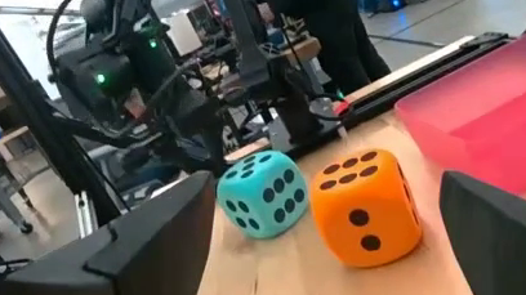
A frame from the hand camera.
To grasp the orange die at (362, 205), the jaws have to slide right.
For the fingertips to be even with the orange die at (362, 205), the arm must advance 20.5 cm.
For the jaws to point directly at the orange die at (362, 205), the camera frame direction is down.
